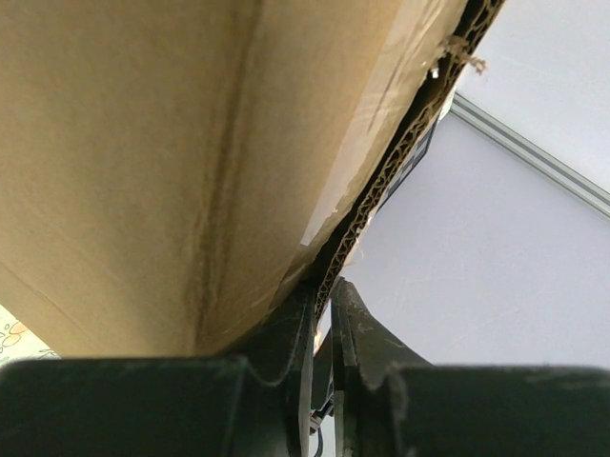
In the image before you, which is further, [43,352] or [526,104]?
[526,104]

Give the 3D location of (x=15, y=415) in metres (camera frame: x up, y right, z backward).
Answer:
(-0.014, -0.022, -0.033)

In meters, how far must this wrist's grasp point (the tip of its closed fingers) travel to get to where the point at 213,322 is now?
0.06

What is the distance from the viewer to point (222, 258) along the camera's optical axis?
0.267 ft

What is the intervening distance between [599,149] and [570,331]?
1.064 feet

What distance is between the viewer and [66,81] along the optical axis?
72 mm

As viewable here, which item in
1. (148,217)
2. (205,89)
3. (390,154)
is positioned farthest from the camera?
(390,154)

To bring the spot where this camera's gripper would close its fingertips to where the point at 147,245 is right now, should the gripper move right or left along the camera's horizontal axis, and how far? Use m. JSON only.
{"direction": "left", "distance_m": 0.040}

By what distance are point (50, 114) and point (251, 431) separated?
0.07 meters

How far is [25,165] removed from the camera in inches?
3.69

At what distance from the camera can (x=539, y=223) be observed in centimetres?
74.5

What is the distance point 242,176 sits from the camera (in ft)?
0.23

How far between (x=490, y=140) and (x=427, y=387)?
85.5 centimetres

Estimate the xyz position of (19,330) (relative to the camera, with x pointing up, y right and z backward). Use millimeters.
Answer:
(-56, -156, -233)

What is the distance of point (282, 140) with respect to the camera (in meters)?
0.07

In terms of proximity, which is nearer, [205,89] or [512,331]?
[205,89]

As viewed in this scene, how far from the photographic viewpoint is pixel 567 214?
2.421 ft

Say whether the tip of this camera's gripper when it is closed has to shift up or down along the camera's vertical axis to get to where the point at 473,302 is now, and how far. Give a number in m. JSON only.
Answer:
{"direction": "down", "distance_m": 0.118}

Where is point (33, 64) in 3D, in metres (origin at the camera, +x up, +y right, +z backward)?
(0.028, -0.047, -0.073)

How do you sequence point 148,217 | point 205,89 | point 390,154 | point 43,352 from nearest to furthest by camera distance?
point 205,89
point 148,217
point 390,154
point 43,352

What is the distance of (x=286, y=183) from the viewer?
0.08m

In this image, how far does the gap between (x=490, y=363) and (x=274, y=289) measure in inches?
29.12

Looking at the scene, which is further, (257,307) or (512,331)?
(512,331)

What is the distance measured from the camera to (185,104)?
0.202 feet

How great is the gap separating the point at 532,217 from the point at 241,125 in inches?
32.19

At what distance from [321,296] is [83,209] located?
6.5 centimetres

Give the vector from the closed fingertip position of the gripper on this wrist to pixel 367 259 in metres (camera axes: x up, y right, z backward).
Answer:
(-0.040, 0.115, -0.647)
